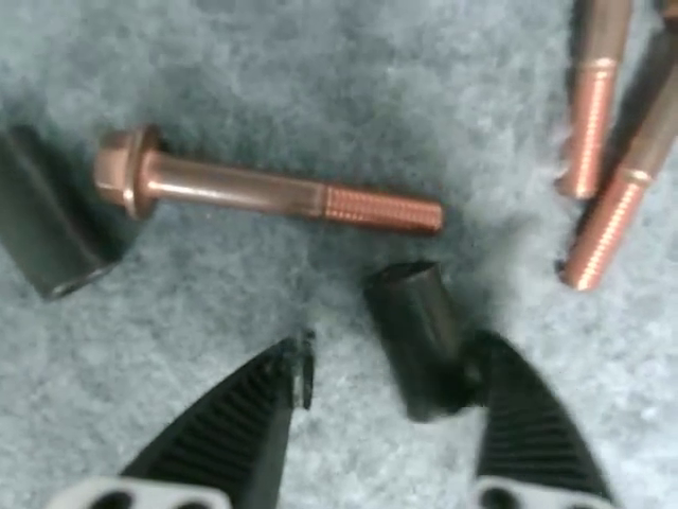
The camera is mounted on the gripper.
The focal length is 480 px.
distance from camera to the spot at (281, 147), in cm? Roughly 10.8 cm
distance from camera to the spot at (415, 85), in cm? Roughly 10.7 cm
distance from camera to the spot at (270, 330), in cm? Roughly 11.5 cm
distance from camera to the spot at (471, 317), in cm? Roughly 11.6 cm
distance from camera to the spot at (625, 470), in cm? Roughly 12.5 cm
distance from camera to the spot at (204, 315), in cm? Roughly 11.3 cm
